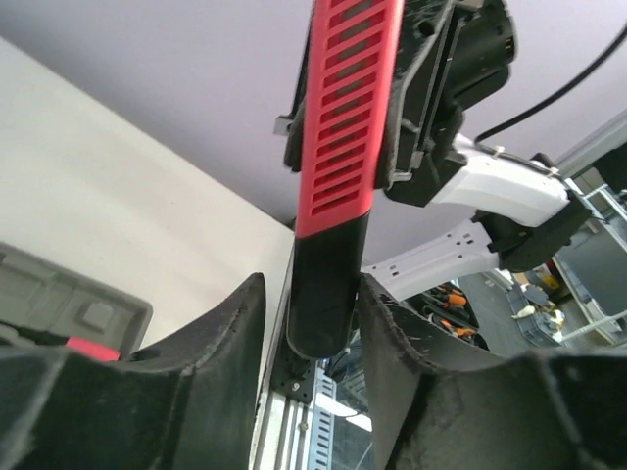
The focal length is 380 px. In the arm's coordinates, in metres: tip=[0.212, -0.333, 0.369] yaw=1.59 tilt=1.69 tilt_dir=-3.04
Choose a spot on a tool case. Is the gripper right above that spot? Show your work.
Tool case: at (73, 299)
Spot straight below the gripper: (310, 283)
Gap right in the picture ≈ -0.082 m
Gap up in the picture ≈ 0.176 m (as if seen from straight overhead; perspective puts the point's pixel below the landing spot)
Picture right, in the arm's axes = (cos(yaw), sin(yaw)) = (cos(1.59), sin(1.59)) = (-0.019, 1.000)
Picture up, in the arm's axes = (-sin(yaw), cos(yaw)) = (-1.000, -0.019)
Move = gap right × picture right + gap up × picture up = -0.082 × (-0.019, 1.000) + 0.176 × (-1.000, -0.019) = (-0.174, -0.085) m
Target = tip + move = (0.212, -0.333) + (-0.174, -0.085) = (0.038, -0.418) m
Distance to move = √((-0.174)² + (-0.085)²) = 0.194 m
Lined up (within 0.02 m)? 0.194 ≥ 0.02, so no
